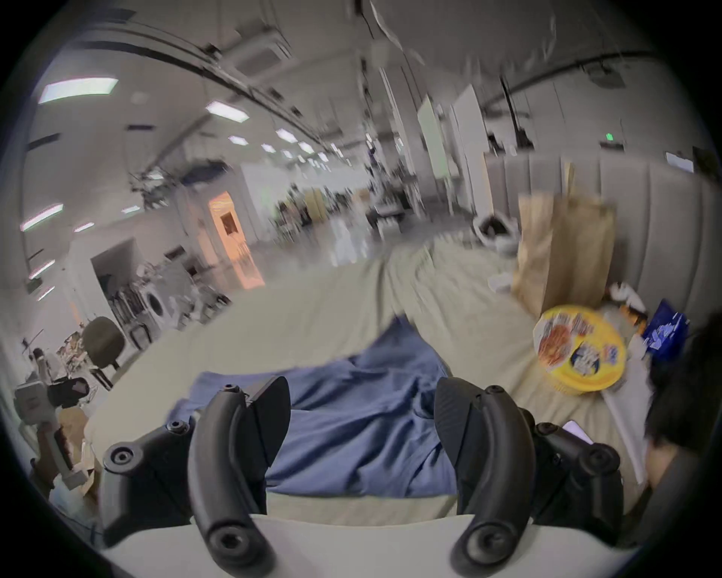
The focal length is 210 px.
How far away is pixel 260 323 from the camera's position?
2.316ft

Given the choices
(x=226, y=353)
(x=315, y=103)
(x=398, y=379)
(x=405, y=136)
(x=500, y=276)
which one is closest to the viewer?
(x=398, y=379)

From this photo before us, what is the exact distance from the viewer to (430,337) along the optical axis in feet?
1.42

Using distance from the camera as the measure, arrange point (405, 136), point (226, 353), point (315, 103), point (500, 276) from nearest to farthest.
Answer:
point (500, 276)
point (226, 353)
point (405, 136)
point (315, 103)

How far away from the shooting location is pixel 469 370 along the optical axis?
328mm

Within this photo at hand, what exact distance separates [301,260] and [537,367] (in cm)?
363.6

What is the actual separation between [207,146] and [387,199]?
6.48m

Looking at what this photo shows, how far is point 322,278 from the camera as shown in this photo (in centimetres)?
92.1

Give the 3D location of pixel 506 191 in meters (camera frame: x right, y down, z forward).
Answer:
(0.626, -0.422, 0.722)

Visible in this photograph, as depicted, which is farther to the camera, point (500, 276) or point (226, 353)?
point (226, 353)

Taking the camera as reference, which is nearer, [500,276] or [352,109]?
[500,276]

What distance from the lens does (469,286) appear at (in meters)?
0.55

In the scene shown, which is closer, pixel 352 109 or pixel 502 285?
pixel 502 285

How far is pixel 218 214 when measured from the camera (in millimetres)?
6093

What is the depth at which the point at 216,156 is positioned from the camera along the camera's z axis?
205.70 inches

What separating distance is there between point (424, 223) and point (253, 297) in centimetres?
312.2

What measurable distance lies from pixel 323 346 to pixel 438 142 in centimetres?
407.9

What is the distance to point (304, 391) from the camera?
0.37 m

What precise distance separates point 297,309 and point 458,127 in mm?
3484

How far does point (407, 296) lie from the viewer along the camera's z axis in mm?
604

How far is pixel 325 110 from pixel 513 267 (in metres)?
7.82

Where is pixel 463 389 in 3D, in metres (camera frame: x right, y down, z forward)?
(0.038, 0.037, 0.068)

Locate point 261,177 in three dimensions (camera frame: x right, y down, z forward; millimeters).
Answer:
(-3283, -3704, 5953)
